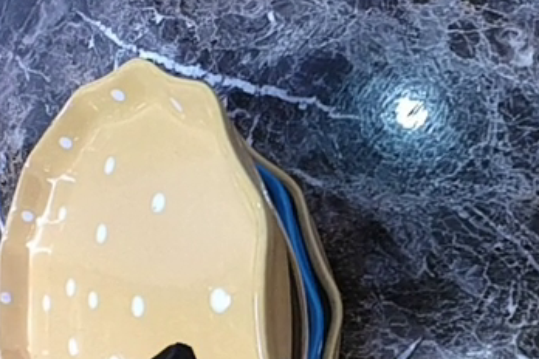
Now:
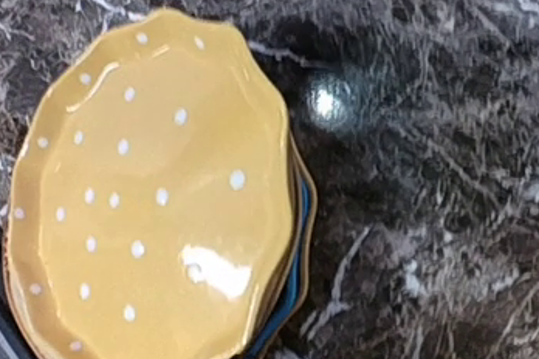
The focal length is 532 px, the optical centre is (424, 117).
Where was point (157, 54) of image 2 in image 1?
[137, 116]
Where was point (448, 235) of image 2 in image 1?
[522, 358]
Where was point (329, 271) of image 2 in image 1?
out of view
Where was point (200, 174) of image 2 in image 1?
[178, 283]
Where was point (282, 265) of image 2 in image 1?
out of view
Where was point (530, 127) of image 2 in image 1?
out of view
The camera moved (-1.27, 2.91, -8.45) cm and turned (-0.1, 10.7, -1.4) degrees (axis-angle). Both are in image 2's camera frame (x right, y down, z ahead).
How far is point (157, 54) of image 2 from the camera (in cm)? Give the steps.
Match in image 1: (137, 116)
Lens distortion: too large to triangulate
Depth ~ 25.8 cm
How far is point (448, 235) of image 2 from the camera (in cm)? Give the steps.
Match in image 1: (522, 358)
Lens distortion: too large to triangulate
Depth ~ 27.1 cm
